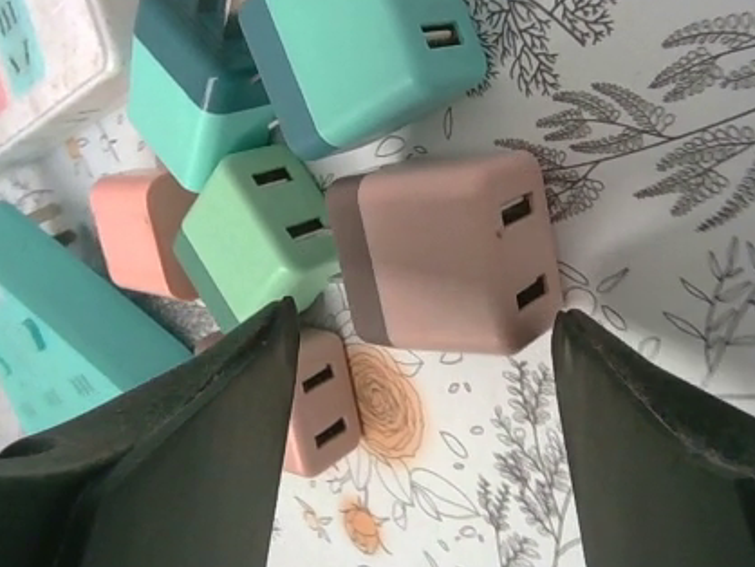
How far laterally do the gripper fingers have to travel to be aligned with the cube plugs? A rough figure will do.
3 millimeters to the right
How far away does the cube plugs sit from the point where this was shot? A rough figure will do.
approx. 145 millimeters
